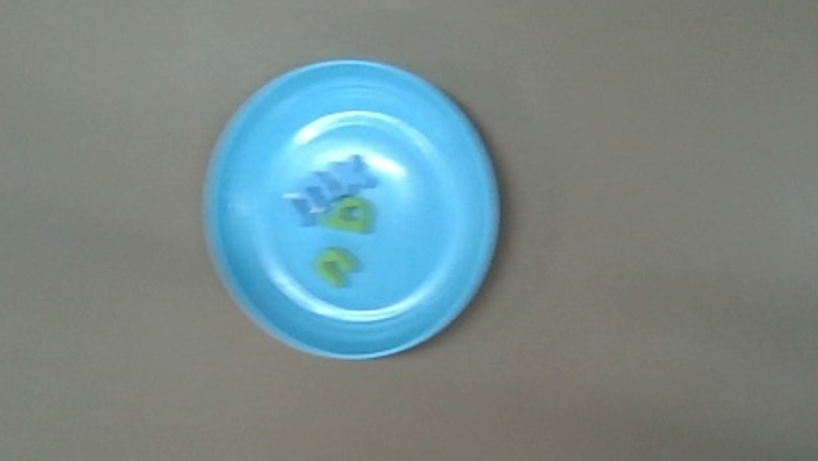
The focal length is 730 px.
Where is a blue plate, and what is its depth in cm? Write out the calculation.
Location: (350, 202)
Opposite edges: (350, 61), (350, 358)
Apparent size = 358 - 61 = 297 px
True size ~ 19.8 cm
Depth = focal length * true size / apparent size = 730 * 19.8 / 297 = 48.7 cm
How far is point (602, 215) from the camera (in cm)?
47.9
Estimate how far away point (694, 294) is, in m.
0.48
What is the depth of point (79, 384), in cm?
57.5
